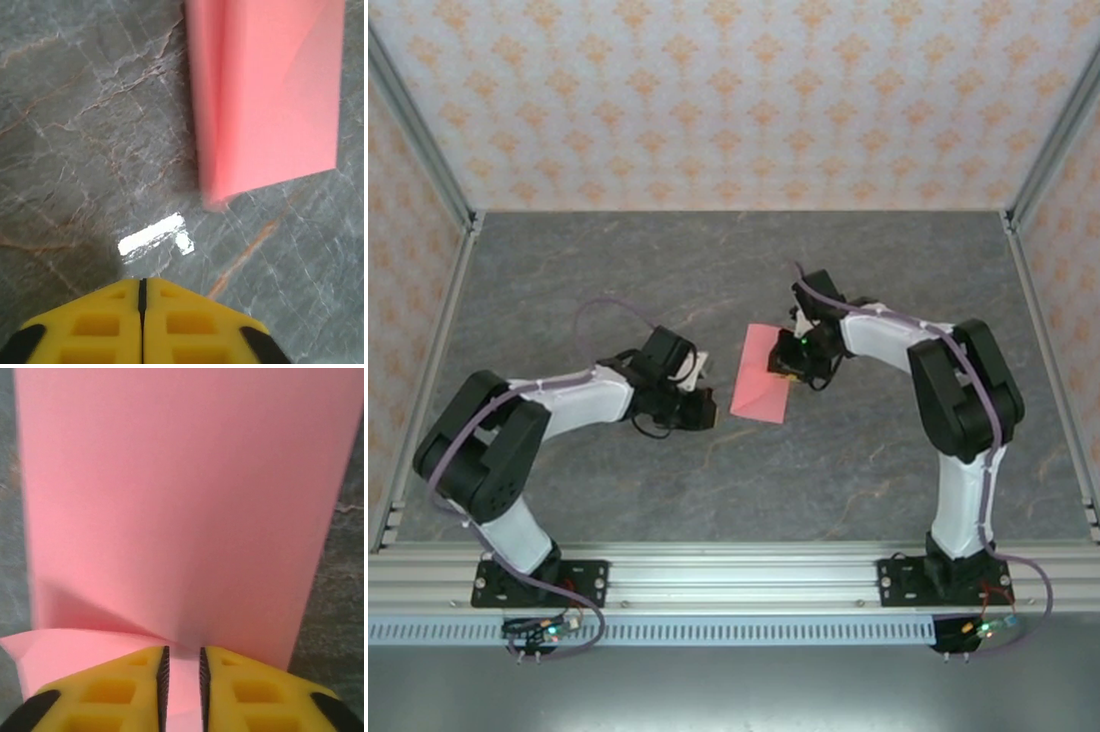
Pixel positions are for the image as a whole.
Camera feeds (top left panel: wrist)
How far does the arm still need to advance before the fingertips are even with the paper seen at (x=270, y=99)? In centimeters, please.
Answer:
approximately 5.5 centimeters
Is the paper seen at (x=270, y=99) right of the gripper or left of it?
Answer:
right
